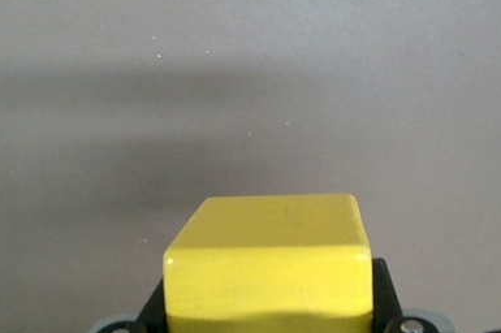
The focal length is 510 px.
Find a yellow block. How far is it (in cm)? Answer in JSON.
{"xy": [270, 273], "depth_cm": 12.6}
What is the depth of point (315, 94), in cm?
40.4
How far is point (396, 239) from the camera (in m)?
0.427
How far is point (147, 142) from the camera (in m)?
0.396
